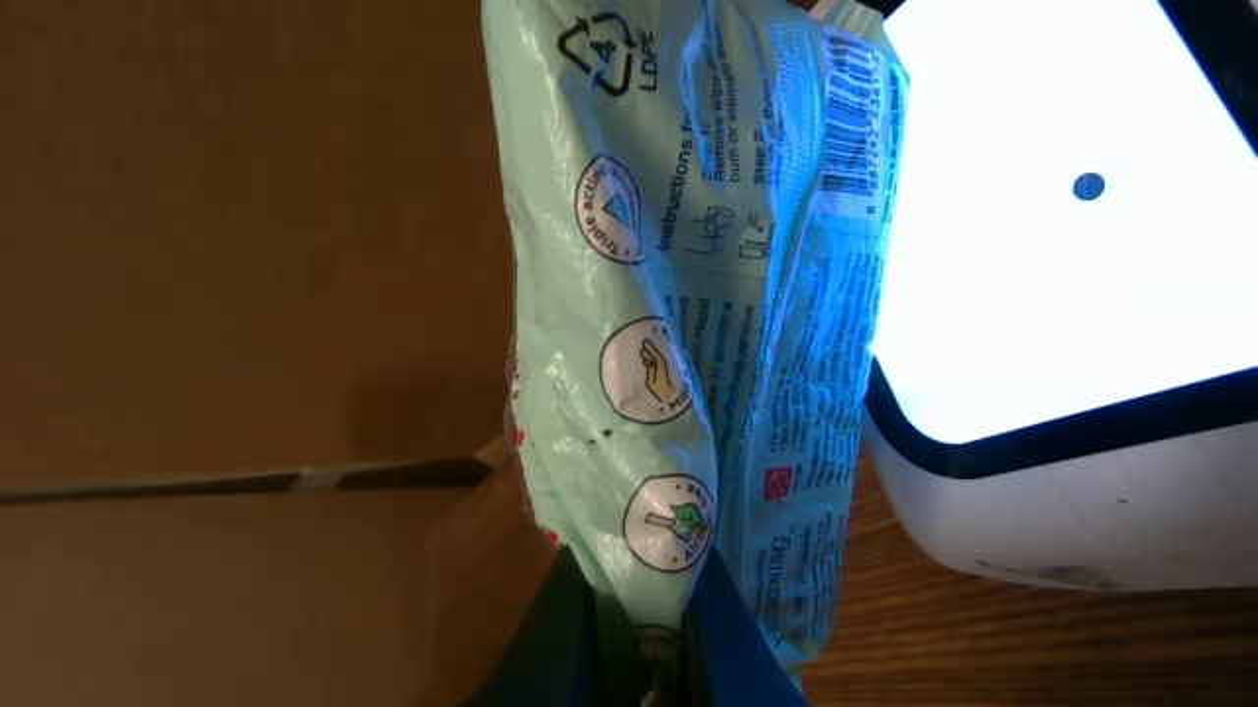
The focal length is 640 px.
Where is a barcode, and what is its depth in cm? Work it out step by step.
Position in the image: (854, 85)
Edges: (849, 192), (853, 39)
Size in the image = sqrt((853 - 849)^2 + (192 - 39)^2) = 153 px
Physical size ≈ 2.6 cm
Distance = focal length * physical size / size in the image = 640 * 2.6 / 153 = 10.9 cm
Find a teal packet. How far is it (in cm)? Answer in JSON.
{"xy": [700, 114], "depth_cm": 8.5}
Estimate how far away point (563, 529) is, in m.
0.078
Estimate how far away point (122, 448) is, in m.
0.490
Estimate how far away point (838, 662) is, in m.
0.227
